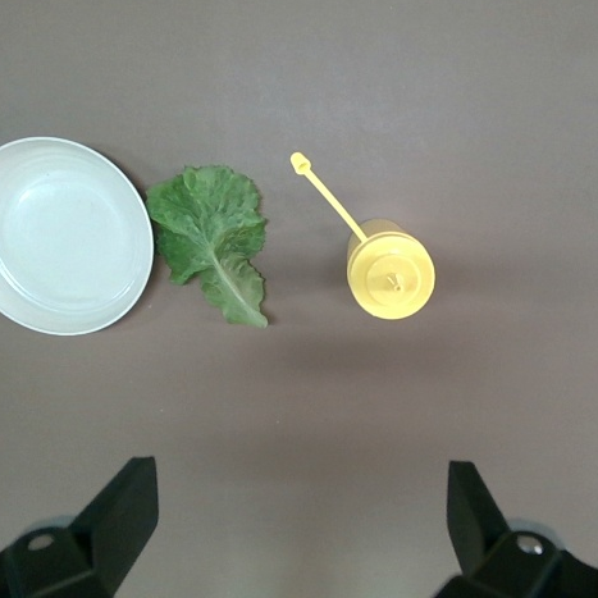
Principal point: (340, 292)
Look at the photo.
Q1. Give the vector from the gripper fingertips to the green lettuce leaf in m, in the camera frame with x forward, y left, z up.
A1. (0.333, 0.123, 0.136)

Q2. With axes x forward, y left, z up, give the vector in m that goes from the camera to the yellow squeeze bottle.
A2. (0.346, -0.037, 0.011)

